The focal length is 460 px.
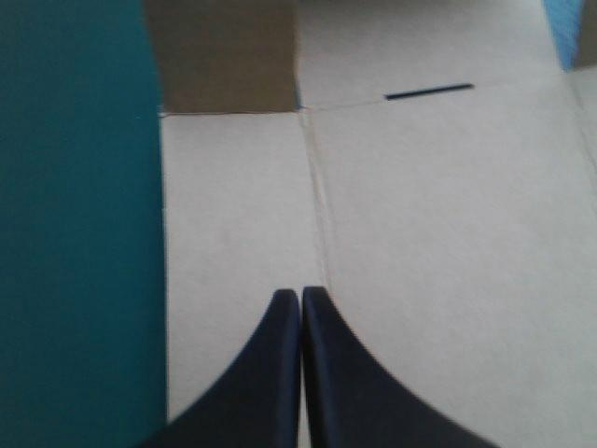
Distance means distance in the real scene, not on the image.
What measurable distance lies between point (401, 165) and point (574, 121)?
0.113m

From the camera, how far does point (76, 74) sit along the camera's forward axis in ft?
1.143

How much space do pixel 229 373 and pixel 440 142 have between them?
0.259 meters

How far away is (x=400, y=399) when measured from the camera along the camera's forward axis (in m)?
0.069

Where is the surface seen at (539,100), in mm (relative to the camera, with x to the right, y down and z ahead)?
(161, -66, 306)

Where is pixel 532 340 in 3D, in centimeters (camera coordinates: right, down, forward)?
(13.7, 8.0, 26.8)

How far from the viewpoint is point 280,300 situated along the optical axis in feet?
0.353

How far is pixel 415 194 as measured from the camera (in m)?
0.297

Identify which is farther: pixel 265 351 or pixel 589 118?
pixel 589 118

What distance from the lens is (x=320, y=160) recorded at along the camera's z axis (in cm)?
31.1

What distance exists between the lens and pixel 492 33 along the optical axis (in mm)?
322

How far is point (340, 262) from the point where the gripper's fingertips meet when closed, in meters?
0.175

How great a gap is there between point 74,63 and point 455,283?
0.313 metres

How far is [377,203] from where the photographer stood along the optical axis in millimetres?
299

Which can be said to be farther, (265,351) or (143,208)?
(143,208)

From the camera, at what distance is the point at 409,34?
32.7 cm

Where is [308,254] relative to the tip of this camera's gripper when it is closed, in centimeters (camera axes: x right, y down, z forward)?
(0.7, 0.3, 17.7)

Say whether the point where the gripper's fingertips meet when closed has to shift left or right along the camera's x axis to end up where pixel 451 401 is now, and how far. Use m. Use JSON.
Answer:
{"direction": "right", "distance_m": 0.087}

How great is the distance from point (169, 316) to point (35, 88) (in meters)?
0.202

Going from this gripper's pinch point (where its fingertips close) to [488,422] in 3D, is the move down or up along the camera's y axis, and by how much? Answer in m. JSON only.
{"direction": "down", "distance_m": 0.092}

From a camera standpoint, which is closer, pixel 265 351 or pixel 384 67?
pixel 265 351

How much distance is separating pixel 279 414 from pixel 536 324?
25.3cm

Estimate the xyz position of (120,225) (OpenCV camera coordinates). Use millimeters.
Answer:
(-118, 17, 314)

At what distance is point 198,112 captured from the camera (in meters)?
0.333

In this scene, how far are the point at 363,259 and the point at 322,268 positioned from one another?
2.7 centimetres
